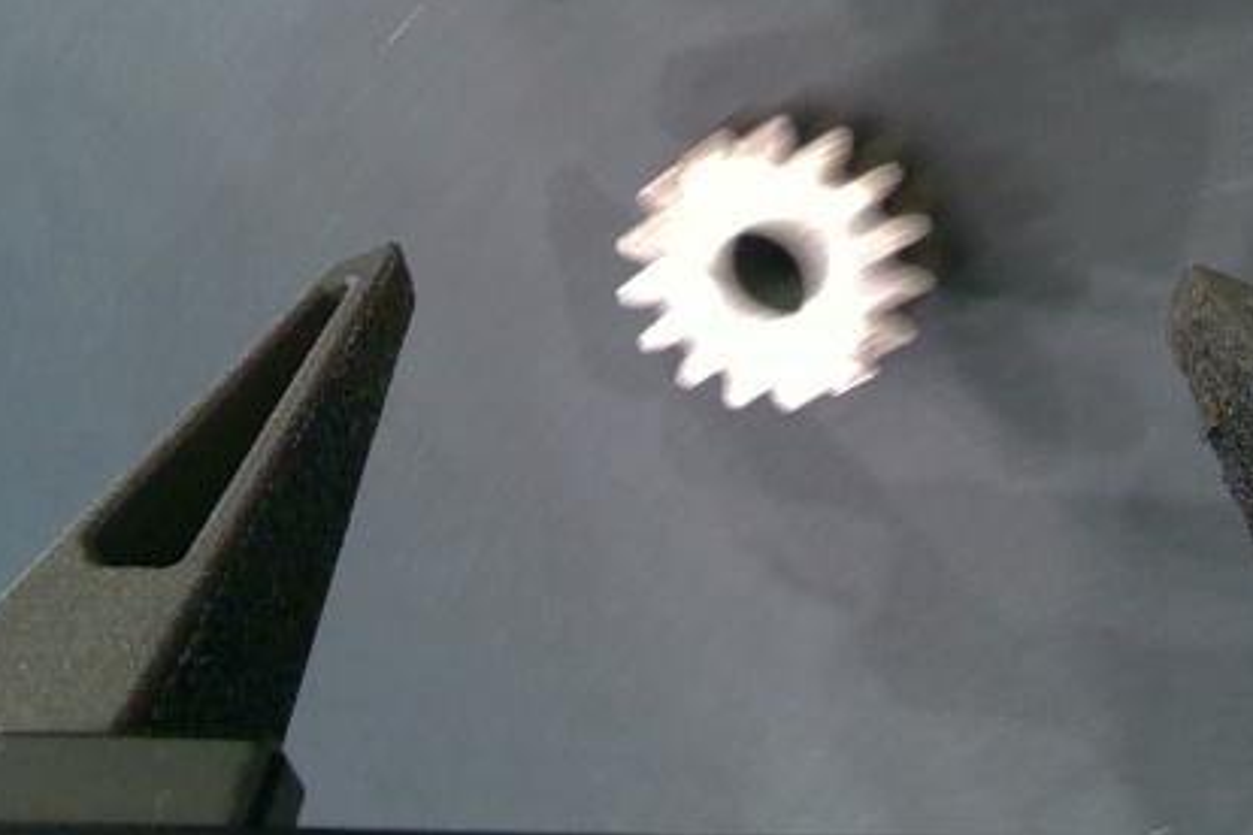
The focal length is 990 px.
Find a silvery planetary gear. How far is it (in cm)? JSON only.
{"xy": [764, 195], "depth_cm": 13.8}
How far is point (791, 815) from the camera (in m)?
0.219
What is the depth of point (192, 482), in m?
0.088
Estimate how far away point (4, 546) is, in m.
0.252
